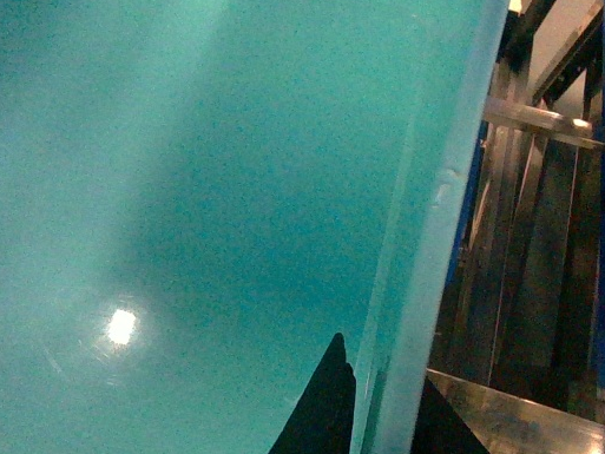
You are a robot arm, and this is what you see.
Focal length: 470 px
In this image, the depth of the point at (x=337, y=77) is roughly 18 centimeters.
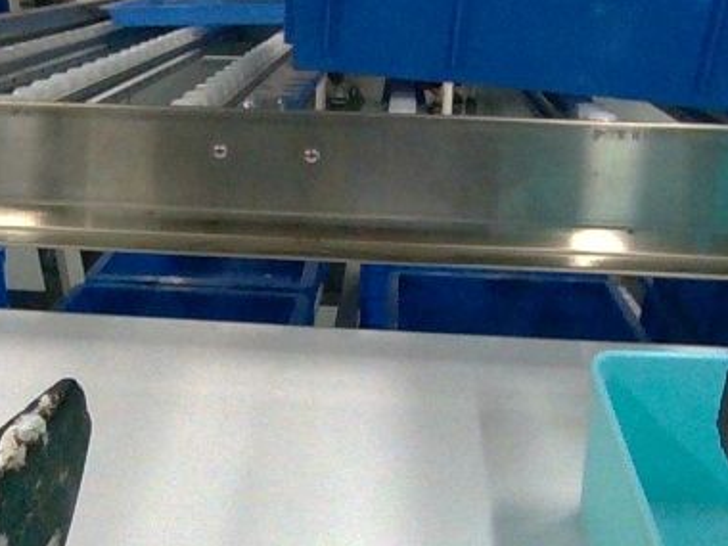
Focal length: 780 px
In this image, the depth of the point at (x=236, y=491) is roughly 46 centimeters.
